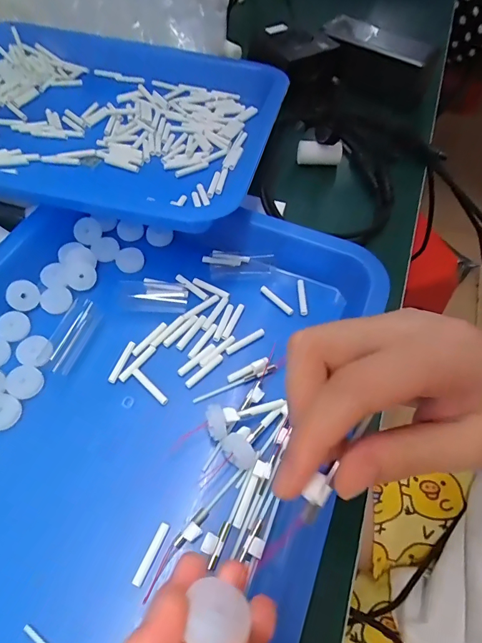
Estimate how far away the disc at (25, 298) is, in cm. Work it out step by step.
Edge pixels: (5, 296), (40, 296)
Real span: about 2.5 cm
Span in pixels = 40 - 5 = 35 px
Focal length: about 410 px
Depth = focal length * real span / span in pixels = 410 * 2.5 / 35 = 29.3 cm
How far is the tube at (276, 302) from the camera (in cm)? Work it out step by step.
Edge pixels: (260, 287), (292, 314)
Real span: about 3.1 cm
Span in pixels = sqrt((292 - 260)^2 + (314 - 287)^2) = 42 px
Depth = focal length * real span / span in pixels = 410 * 3.1 / 42 = 30.3 cm
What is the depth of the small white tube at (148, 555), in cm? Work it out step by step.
Edge pixels: (166, 523), (135, 586)
Real span: about 3.7 cm
Span in pixels = sqrt((166 - 135)^2 + (586 - 523)^2) = 70 px
Depth = focal length * real span / span in pixels = 410 * 3.7 / 70 = 21.7 cm
